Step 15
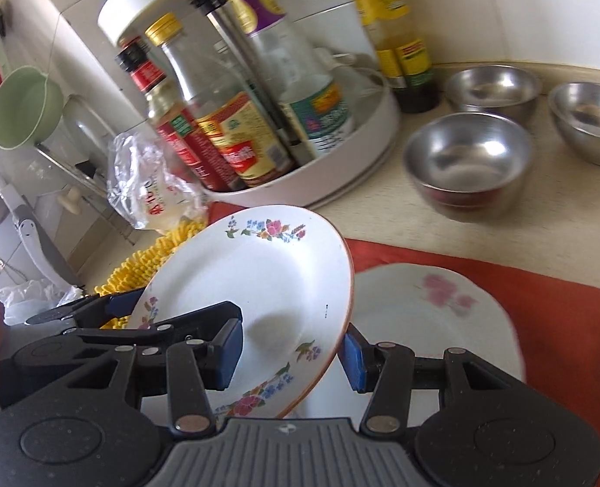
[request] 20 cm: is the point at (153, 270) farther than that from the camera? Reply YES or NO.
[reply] YES
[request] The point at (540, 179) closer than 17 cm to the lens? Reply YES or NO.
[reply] NO
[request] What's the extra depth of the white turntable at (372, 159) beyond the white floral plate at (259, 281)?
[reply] 16.8 cm
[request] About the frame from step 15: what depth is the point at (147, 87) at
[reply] 29.8 cm
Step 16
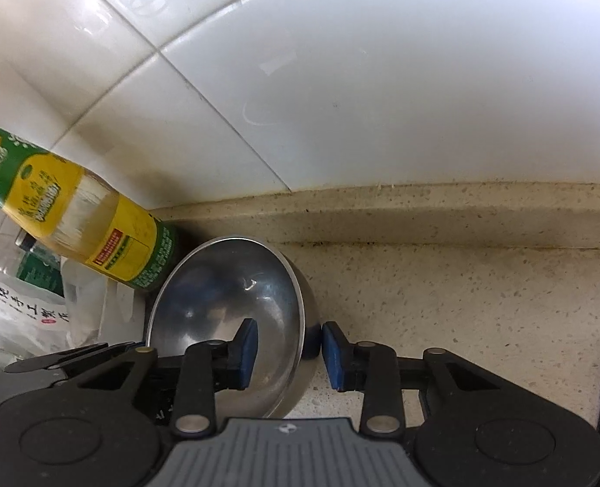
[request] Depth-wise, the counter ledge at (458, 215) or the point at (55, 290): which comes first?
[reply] The counter ledge at (458, 215)
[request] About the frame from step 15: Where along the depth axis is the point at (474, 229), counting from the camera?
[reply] 25.1 cm
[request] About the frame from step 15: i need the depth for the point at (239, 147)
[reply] 31.8 cm
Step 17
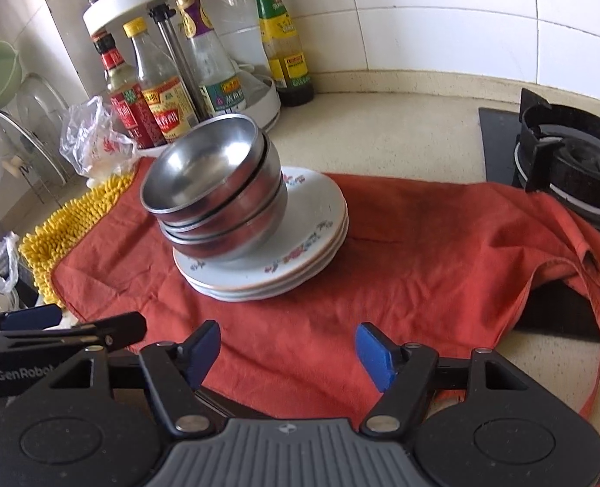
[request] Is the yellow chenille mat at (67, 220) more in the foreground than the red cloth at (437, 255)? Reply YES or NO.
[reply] NO
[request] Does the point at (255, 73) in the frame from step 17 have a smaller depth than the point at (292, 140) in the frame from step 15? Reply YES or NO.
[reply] NO
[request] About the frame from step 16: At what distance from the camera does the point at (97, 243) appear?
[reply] 20.6 cm
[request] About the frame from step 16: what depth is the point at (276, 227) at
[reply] 23.7 cm
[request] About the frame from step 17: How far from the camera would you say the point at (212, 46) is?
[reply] 39.4 cm
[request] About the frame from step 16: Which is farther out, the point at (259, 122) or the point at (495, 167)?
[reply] The point at (259, 122)
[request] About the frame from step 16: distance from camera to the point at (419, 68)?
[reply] 10.6 cm
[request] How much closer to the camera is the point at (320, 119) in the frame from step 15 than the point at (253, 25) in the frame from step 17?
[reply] 25.5 cm
